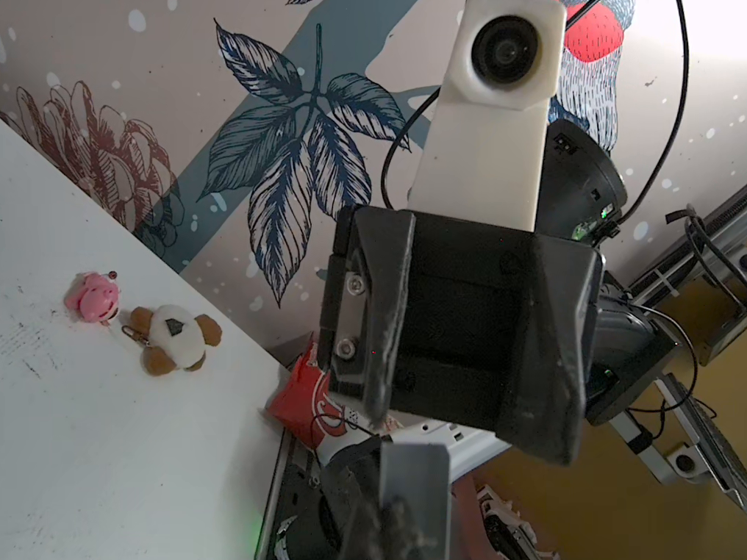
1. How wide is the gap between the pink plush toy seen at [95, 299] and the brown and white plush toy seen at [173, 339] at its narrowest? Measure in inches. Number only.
1.2
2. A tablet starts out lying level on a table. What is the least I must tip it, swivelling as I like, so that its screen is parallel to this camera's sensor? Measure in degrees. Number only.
73
